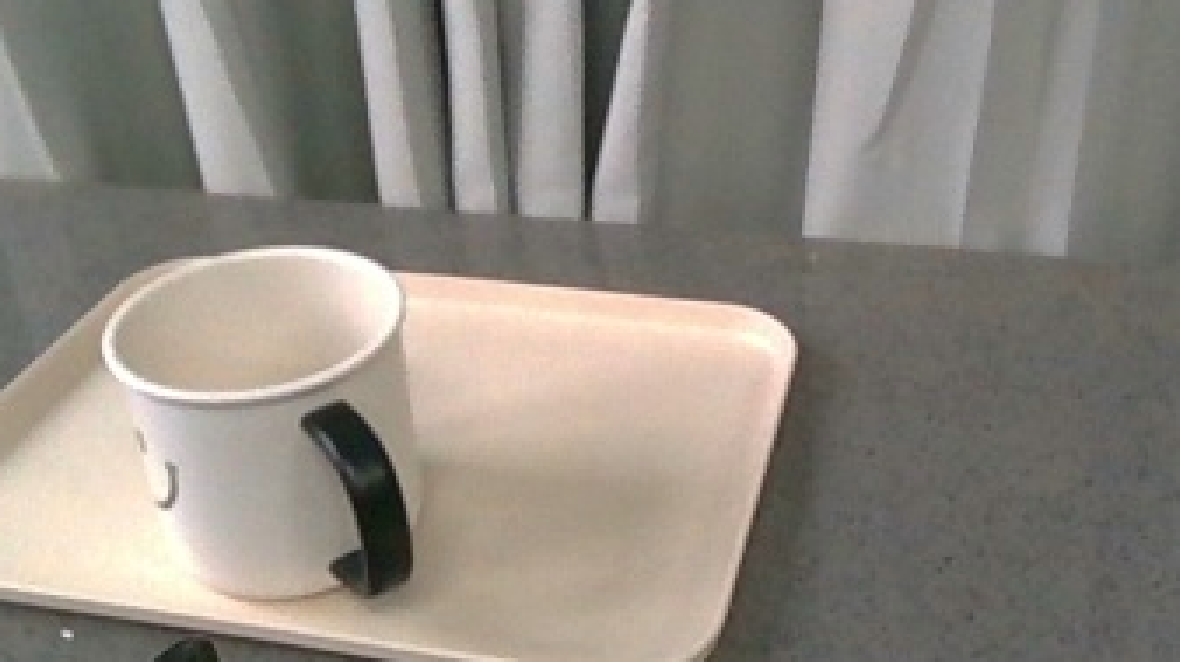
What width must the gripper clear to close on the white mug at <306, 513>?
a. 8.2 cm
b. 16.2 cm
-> a
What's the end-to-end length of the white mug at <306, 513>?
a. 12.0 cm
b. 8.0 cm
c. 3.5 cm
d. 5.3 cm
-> a
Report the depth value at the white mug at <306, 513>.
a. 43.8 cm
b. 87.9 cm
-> a
